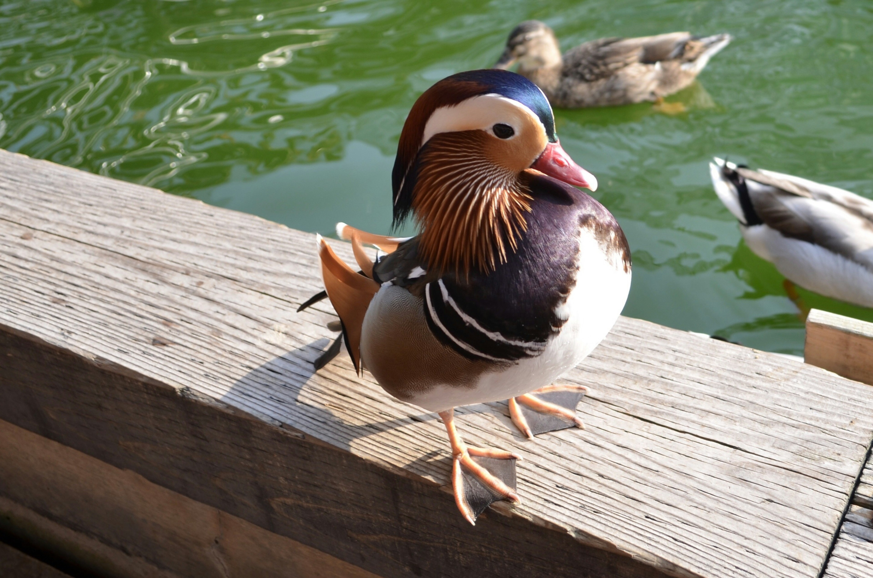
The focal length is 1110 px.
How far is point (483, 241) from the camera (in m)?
0.609
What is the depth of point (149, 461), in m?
0.764
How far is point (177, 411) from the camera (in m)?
0.719
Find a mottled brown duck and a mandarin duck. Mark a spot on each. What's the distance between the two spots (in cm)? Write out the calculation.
Mottled brown duck: at (608, 65), depth ≈ 199.4 cm
Mandarin duck: at (482, 272), depth ≈ 61.1 cm
Offset in the image plane ≈ 48.4 cm
Depth offset = 199.4 − 61.1 = 138.3 cm
Distance = √(offset in the image plane² + depth offset²) = √(48.4² + 138.3²) = 146.5 cm
